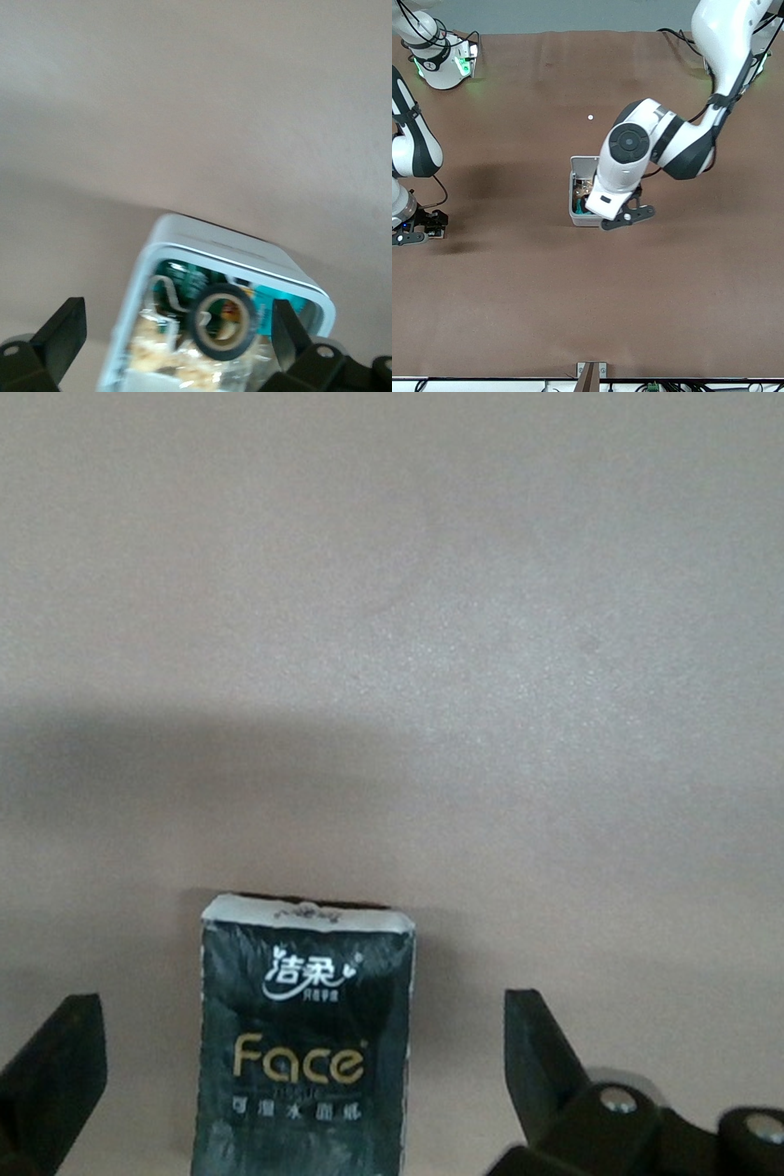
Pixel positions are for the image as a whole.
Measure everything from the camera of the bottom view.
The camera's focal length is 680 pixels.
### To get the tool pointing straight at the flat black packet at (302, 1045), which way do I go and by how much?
left by 0.1 cm, down by 0.9 cm

